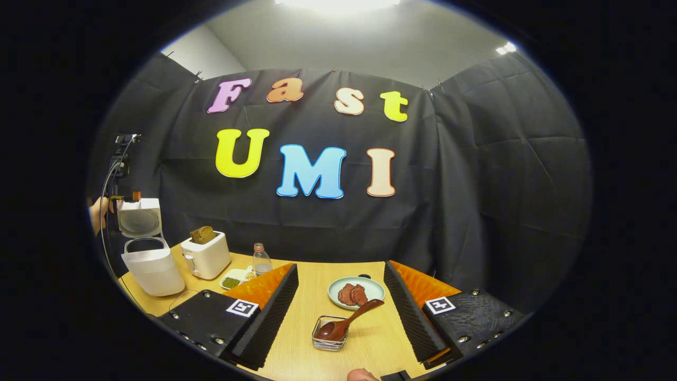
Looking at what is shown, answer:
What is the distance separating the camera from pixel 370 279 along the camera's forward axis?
1.770 feet

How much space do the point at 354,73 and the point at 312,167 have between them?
856 mm

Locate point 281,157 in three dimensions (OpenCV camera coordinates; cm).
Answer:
(-31.0, -21.6, 83.8)

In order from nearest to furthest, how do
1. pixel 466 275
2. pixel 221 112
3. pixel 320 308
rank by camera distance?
pixel 320 308
pixel 466 275
pixel 221 112

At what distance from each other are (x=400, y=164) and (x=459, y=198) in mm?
400

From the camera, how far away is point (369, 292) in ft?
1.578

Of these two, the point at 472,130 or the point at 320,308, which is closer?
the point at 320,308

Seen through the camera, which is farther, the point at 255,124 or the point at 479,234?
the point at 255,124

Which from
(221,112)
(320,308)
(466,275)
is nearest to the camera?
(320,308)

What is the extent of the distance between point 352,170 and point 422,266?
71.7 centimetres

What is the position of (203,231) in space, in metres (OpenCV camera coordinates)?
(-0.523, 0.165, 0.476)

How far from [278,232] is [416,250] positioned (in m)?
0.753

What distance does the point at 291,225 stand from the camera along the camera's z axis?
0.846 metres

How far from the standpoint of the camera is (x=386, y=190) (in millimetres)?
897

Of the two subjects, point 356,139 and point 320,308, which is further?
point 356,139

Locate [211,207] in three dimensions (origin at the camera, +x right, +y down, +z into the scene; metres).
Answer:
(-0.728, 0.087, 0.754)

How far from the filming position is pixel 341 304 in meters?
0.408

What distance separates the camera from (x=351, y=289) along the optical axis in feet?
1.602

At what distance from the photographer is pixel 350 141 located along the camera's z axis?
89.4cm

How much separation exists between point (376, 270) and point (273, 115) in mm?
1050

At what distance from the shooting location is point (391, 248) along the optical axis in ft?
2.856

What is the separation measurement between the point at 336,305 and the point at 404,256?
0.557m

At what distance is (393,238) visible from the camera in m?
0.875
